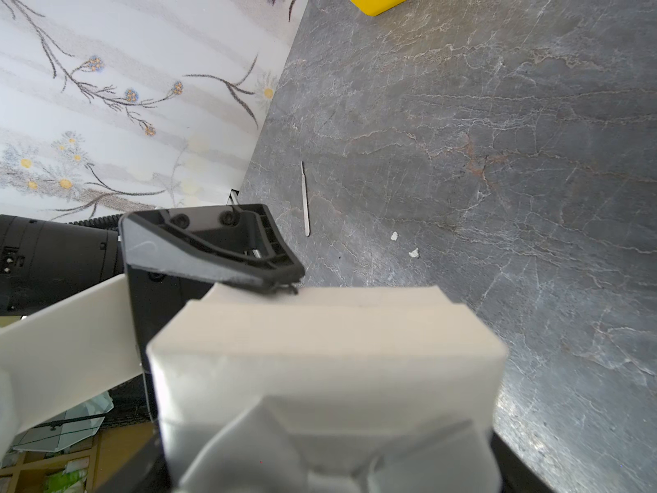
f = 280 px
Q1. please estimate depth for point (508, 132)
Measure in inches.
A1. It's about 8.5 in away.

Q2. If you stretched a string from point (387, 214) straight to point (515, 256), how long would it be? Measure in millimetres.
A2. Around 125 mm, point to point.

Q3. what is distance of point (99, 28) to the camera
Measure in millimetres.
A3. That's 436 mm.

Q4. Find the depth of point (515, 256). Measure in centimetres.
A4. I'd say 20.4 cm.

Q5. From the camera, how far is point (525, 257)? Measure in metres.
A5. Somewhere near 0.199 m.

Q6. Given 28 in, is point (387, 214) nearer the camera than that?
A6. yes

